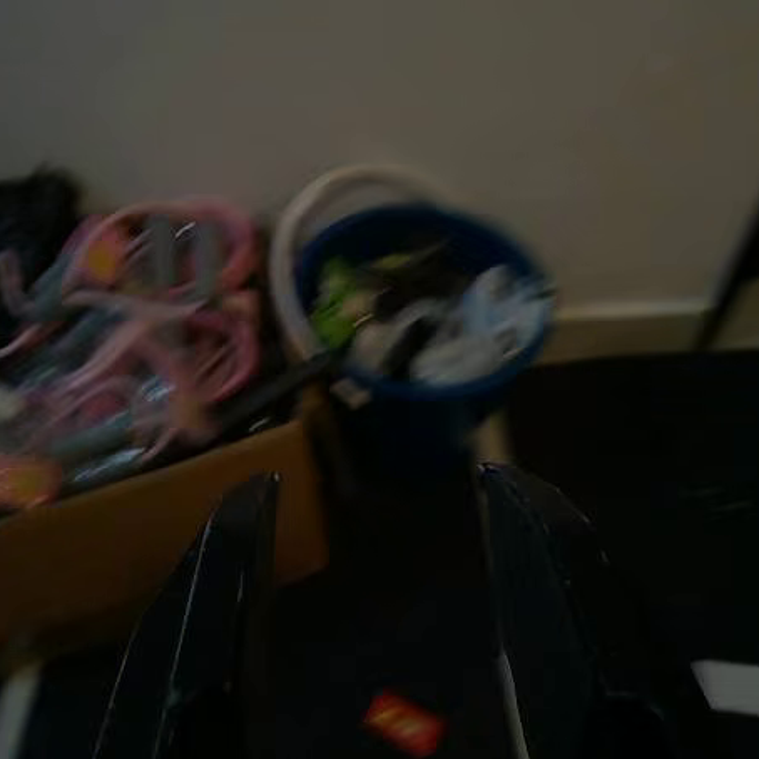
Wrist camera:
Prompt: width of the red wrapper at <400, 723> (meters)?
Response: 0.049 m

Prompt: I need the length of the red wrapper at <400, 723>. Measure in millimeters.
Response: 84 mm

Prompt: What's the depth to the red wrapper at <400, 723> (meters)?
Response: 0.773 m

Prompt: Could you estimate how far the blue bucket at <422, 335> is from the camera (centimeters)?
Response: 77.8 cm

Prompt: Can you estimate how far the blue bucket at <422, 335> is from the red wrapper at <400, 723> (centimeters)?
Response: 44.5 cm

